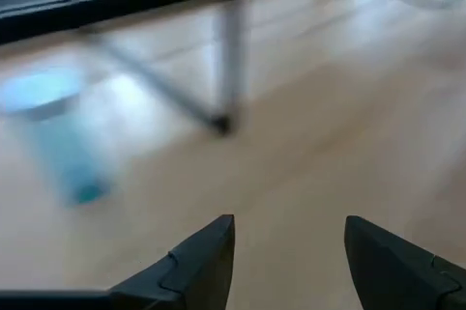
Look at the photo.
A gripper starting at the camera moves straight at a fixed speed. Which of the green bottle @ (57, 130) or the black shelf leg @ (229, 59) takes more time to reach?
the black shelf leg
If the green bottle @ (57, 130) should be pushed toward the black shelf leg @ (229, 59), do the fingers go on its left or right side in the camera image?
left
If I draw an arrow from the gripper to the green bottle @ (57, 130), does it point right or left?
left
Were both items moved onto the same ray from the camera without changing their distances, which would be the occluder, the black shelf leg @ (229, 59) or the green bottle @ (57, 130)?
the green bottle
From the camera's view, to which side is the gripper displaced from the black shelf leg @ (229, 59), right or left?
right
